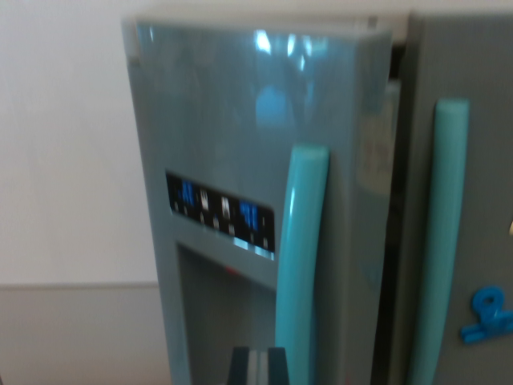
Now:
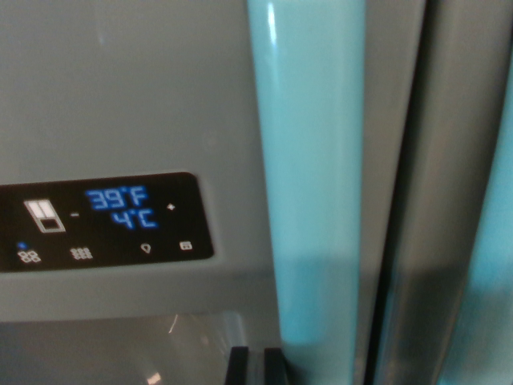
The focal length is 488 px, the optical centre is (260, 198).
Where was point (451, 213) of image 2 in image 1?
[417, 202]
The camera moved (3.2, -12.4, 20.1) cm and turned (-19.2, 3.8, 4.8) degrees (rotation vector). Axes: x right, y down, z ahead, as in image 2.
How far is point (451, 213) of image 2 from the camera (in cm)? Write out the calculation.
Match in image 1: (417, 202)
Lens distortion: small
Corrected for the turn = (417, 202) rotated by (19.2, -3.8, -4.8) degrees = (383, 22)
Shift in y = 22 − 213 = -191 px
Pixels from centre = 22 − 198 = -176 px
Depth = (focal length × move down − pixels from centre × move ahead) ÷ shift = (488 × (-12.4) − (-176) × 20.1) ÷ (-191) = (-6051.2 − (-3537.6)) ÷ (-191) = -2513.6 ÷ (-191) = 13.2 cm
